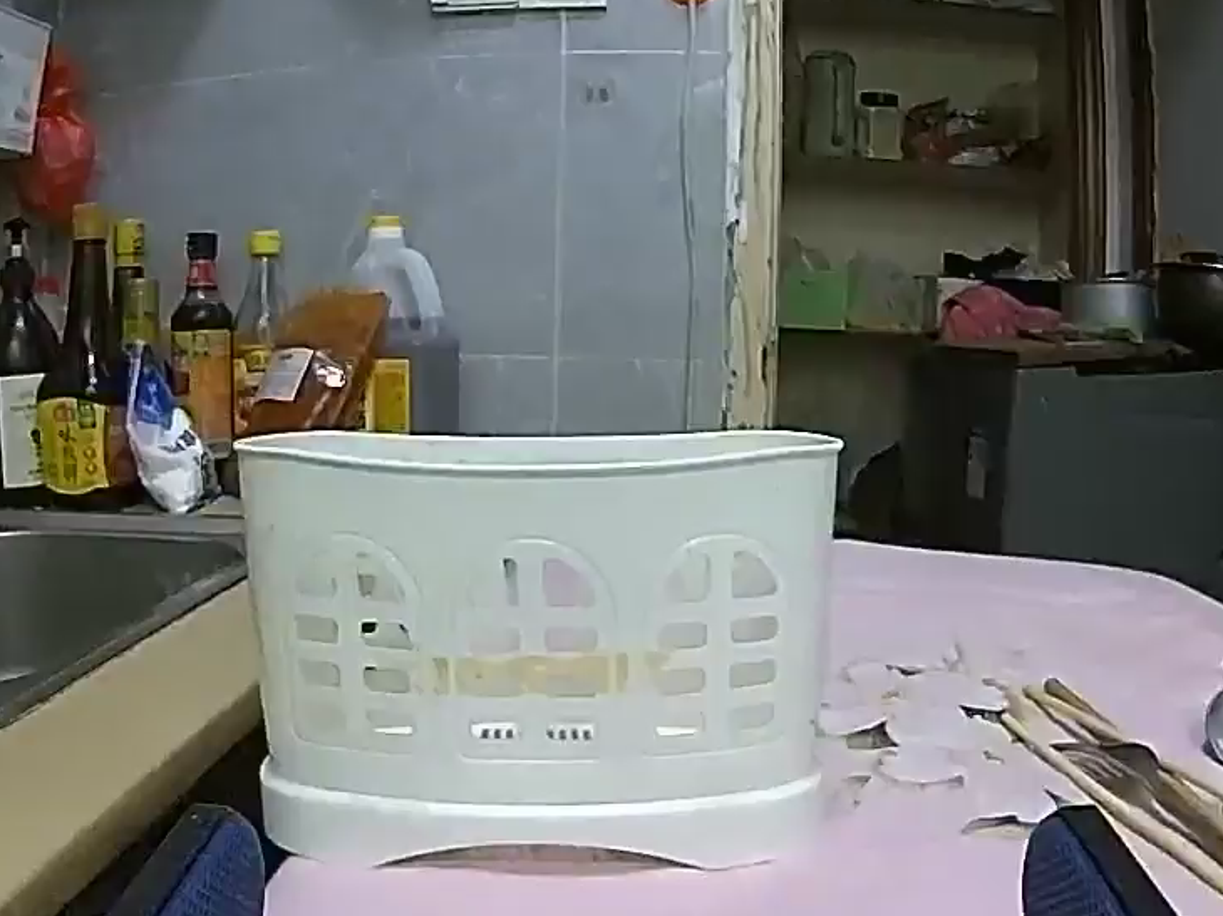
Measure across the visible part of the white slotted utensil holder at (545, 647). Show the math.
Actual size ≈ 17.4 cm
Edge pixels: (260, 648), (826, 648)
Size in pixels = 826 - 260 = 566 px
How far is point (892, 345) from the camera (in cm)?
217.3
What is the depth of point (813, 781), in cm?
32.1
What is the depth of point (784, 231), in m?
2.206
